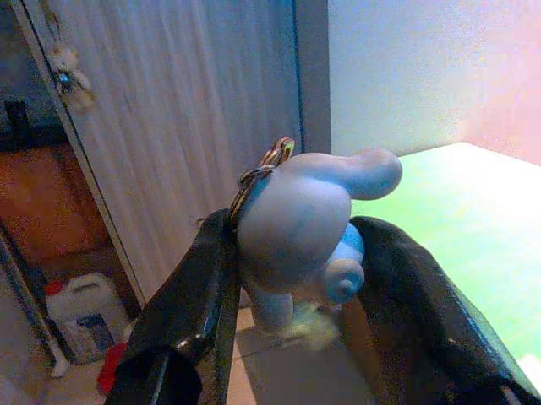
**In the camera image, which one lacks the other on its left side: the pale blue figure-shaped keychain or the white plush charm?
[A] the white plush charm
[B] the pale blue figure-shaped keychain**
A

**If a crop mistakenly cut the white plush charm out of the photo, which half was kept, right or left?
[A] left
[B] right**
B

**A time-of-flight sensor at the camera times light round trips. Which gives the longer round trip: the pale blue figure-shaped keychain or the white plush charm?
[A] the white plush charm
[B] the pale blue figure-shaped keychain**
A

